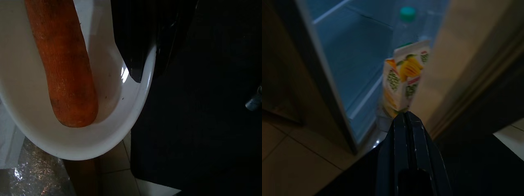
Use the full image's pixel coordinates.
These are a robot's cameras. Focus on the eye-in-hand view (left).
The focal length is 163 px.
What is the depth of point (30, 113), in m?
0.128
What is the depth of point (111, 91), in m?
0.128
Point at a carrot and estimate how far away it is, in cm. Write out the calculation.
Position in the image: (65, 65)
Opposite edges: (43, 66), (87, 54)
Span in the image = sqrt((87 - 43)^2 + (66 - 54)^2) = 46 px
True span ≈ 2.9 cm
Distance from the camera = focal length * true span / span in the image = 163 * 2.9 / 46 = 10.3 cm
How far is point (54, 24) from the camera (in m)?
0.094
